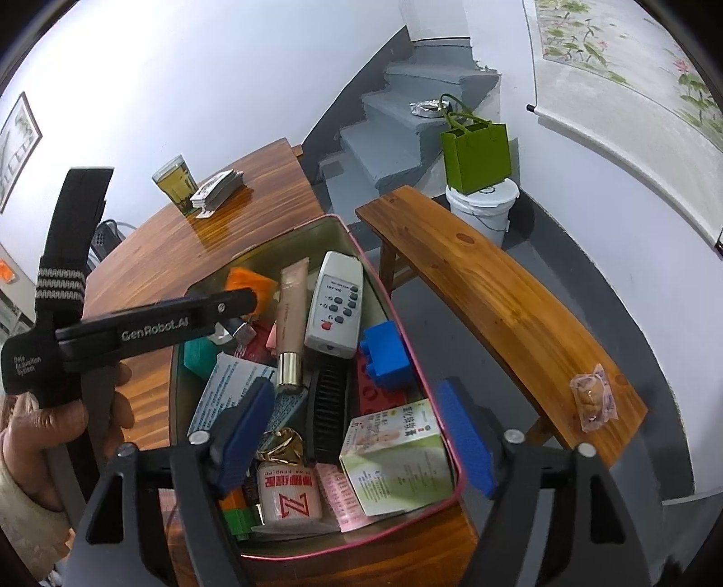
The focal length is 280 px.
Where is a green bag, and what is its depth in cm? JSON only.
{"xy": [477, 156], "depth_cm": 86.6}
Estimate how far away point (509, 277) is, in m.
0.579
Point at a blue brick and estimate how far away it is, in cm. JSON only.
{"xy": [384, 355], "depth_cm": 15.0}
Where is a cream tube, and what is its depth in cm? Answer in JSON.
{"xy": [292, 316], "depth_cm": 20.1}
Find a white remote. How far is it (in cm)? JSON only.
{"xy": [337, 305], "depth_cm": 20.8}
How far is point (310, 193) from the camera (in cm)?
40.2
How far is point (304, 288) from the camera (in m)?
0.220
